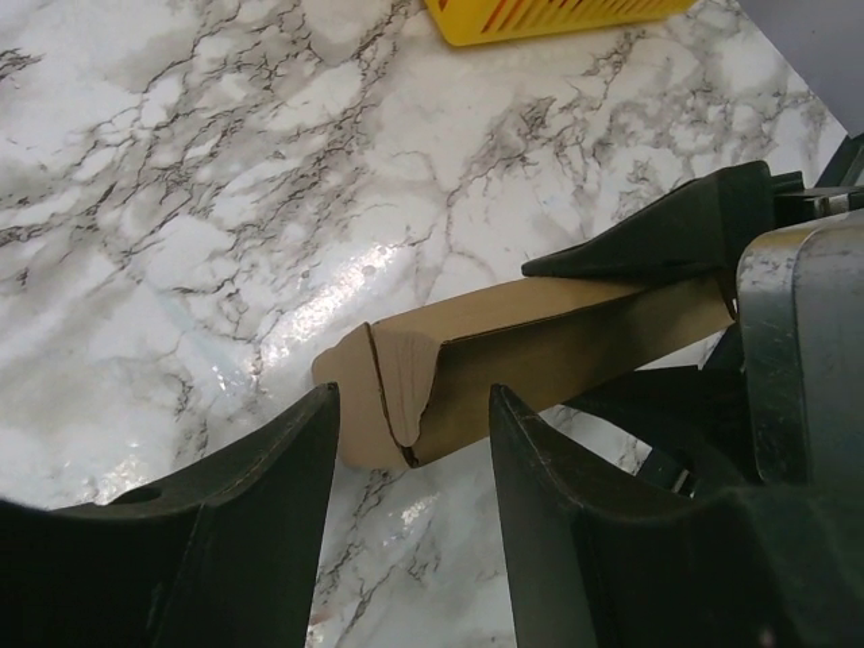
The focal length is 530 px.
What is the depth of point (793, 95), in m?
0.508
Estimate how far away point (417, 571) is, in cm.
25.3
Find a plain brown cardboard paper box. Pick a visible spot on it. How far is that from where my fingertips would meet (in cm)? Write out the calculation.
Where the fingertips would meet: pixel (413, 397), depth ≈ 14.9 cm
Plain brown cardboard paper box: pixel (415, 371), depth ≈ 15.4 cm
Ahead = object depth - fingertip depth = 15.4 - 14.9 = 0.5 cm
Right of the fingertips ≈ 0.0 cm
Down from the fingertips ≈ -0.7 cm
Total distance = sqrt(ahead^2 + right^2 + down^2) = sqrt(0.5^2 + 0.0^2 + (-0.7)^2) = 0.9 cm
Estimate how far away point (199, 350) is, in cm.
24.4
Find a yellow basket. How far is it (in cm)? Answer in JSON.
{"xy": [466, 20], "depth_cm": 32.5}
